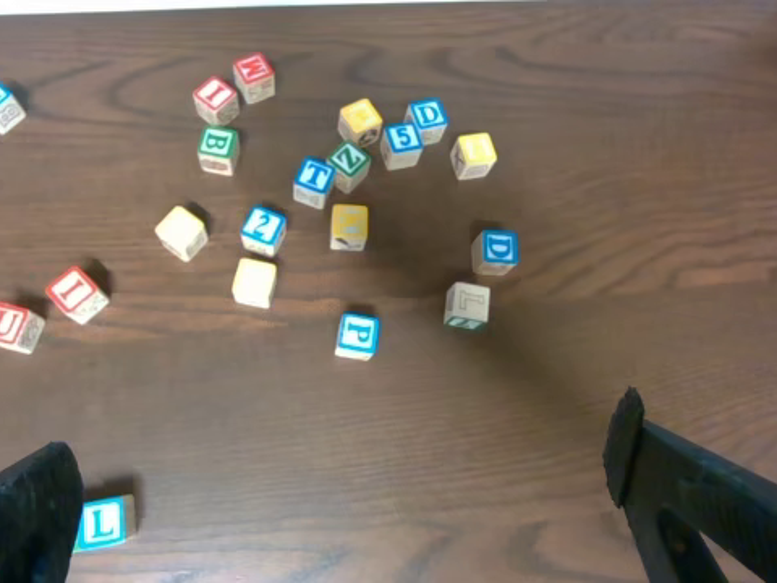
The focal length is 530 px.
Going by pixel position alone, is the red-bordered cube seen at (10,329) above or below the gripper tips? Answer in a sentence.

The red-bordered cube seen at (10,329) appears above the gripper tips in the photo.

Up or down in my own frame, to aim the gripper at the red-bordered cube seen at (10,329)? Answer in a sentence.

You'd move down.

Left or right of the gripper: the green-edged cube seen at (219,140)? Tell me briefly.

Left, judging by the image.

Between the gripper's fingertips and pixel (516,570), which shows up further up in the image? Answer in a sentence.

In the image, the gripper's fingertips appear further up.

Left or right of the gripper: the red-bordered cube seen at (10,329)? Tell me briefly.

Left, judging by the image.

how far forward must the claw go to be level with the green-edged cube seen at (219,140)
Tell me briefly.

About 40.5cm, forward only.

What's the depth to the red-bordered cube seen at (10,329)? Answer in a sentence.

That's 39.9cm.

